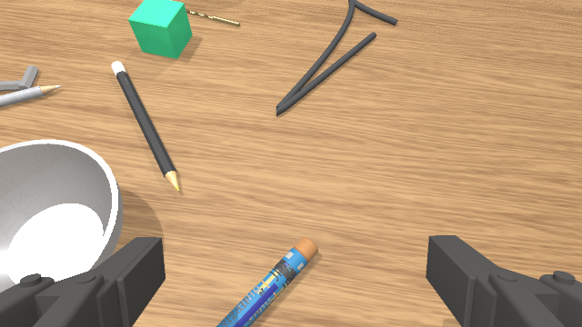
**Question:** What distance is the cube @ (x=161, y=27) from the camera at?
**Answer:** About 248 millimetres.

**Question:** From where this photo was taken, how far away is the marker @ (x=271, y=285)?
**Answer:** About 172 millimetres.

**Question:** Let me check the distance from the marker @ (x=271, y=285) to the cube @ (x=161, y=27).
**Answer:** About 205 millimetres.

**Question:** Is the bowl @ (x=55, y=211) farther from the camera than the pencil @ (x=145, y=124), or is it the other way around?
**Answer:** The pencil.

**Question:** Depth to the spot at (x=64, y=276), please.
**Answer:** About 178 millimetres.

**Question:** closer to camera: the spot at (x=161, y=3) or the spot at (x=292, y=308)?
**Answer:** The spot at (x=292, y=308).

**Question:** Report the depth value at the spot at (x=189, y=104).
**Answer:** About 249 millimetres.

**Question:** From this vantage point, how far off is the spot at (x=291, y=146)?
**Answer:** About 232 millimetres.

